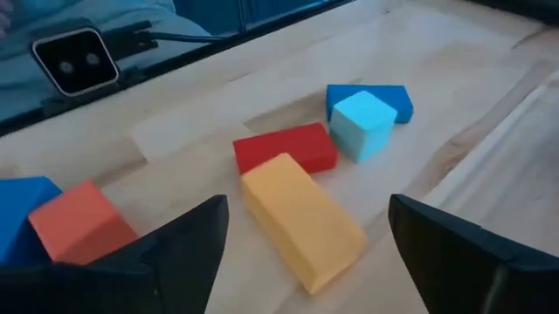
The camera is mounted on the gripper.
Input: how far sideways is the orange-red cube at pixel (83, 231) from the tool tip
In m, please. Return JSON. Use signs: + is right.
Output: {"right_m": -0.102}
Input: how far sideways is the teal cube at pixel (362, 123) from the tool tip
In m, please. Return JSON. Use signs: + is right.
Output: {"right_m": 0.035}
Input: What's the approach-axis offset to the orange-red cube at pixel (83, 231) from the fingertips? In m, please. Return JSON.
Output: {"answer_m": 0.012}
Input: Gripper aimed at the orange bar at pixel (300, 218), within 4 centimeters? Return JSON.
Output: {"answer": true}
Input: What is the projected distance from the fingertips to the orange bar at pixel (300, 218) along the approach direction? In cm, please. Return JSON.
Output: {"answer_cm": 1.8}
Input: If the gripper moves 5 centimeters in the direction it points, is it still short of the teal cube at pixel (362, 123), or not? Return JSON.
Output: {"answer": true}
